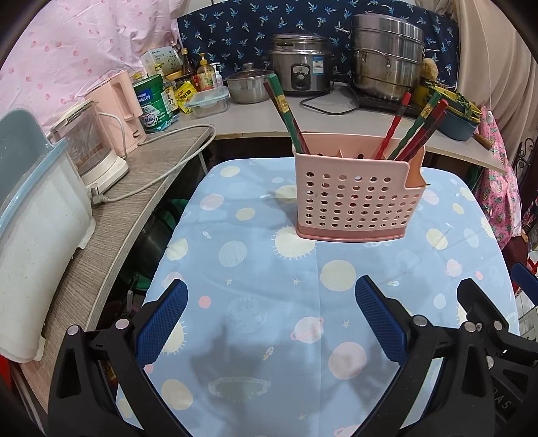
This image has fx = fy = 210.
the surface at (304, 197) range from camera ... 26.4 cm
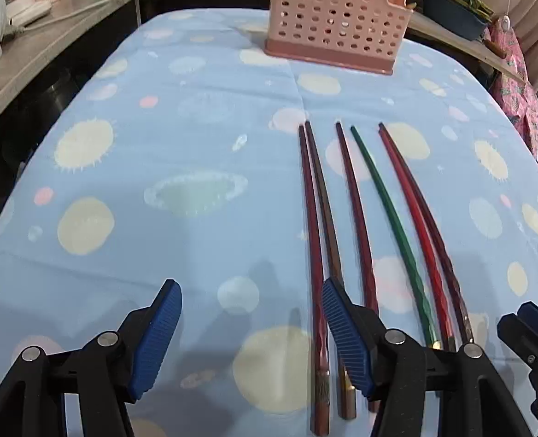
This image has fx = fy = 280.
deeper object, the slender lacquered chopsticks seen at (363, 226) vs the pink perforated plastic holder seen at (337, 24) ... the pink perforated plastic holder
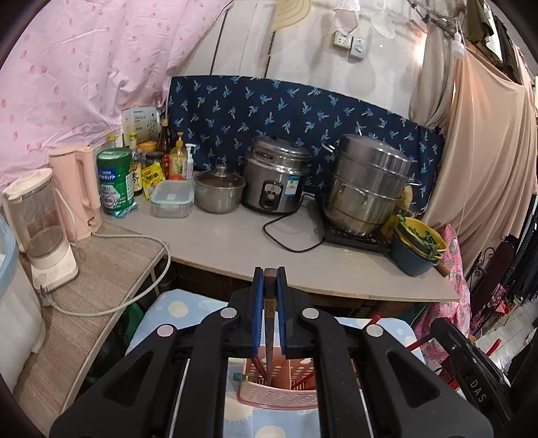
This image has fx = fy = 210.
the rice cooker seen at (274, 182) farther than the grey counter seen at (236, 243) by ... 10.4 cm
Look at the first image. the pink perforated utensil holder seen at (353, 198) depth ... 24.5 cm
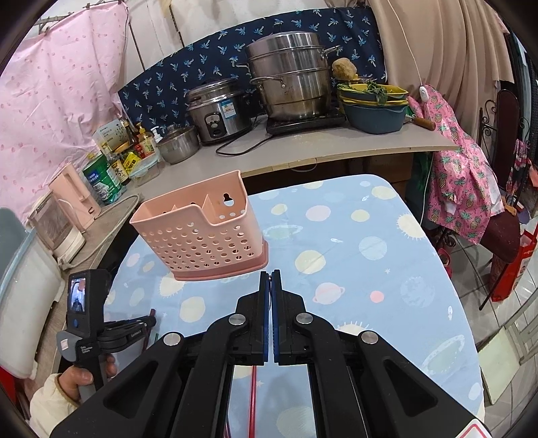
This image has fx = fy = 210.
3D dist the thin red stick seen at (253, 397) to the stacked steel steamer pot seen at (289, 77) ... 75.4 cm
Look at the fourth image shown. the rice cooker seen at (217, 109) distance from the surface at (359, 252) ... 71.3 cm
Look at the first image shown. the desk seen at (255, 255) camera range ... 30.7 cm
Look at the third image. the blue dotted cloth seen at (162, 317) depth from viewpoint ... 36.6 cm
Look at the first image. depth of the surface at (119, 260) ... 25.1 cm
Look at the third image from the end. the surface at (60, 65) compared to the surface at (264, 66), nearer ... the surface at (264, 66)
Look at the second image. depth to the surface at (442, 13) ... 53.7 cm
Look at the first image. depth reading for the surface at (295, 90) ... 66.8 cm
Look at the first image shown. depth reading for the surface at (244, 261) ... 30.1 cm
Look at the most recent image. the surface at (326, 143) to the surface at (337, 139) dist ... 4.5 cm
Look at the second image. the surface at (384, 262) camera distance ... 18.5 cm
